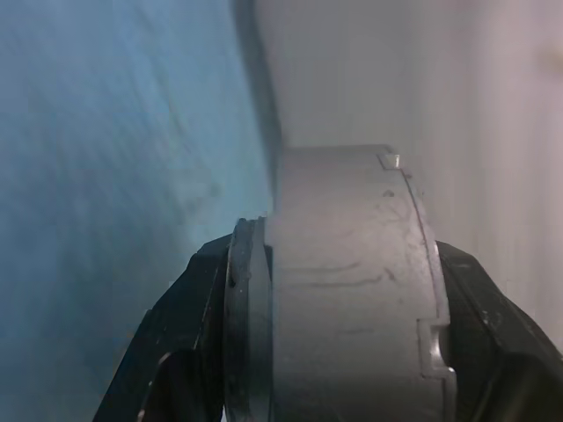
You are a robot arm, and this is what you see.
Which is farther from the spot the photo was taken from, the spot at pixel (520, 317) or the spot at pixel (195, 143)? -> spot at pixel (195, 143)
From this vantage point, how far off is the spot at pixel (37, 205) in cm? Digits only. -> 10.0
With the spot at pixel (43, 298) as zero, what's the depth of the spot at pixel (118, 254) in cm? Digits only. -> 3.7
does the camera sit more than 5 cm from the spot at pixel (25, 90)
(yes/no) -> yes
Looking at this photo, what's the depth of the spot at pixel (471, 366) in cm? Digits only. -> 6.3
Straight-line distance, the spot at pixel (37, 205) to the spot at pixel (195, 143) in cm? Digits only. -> 14.7
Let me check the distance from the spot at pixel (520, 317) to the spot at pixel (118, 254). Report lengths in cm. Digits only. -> 12.7
